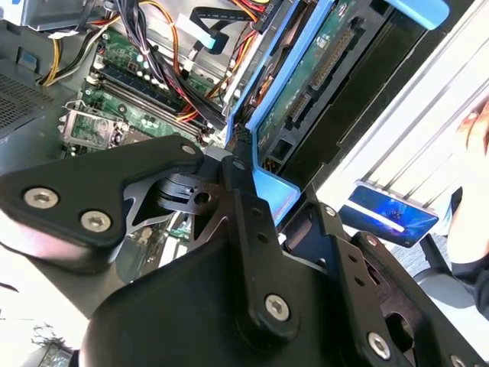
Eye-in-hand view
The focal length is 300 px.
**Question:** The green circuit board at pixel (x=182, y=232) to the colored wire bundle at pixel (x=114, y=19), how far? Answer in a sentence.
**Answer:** It comes to 0.311 m.

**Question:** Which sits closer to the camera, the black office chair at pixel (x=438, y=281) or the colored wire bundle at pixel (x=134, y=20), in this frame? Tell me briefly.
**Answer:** Should be the colored wire bundle.

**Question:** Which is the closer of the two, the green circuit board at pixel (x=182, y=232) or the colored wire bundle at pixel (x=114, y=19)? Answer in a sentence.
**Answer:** That's the colored wire bundle.

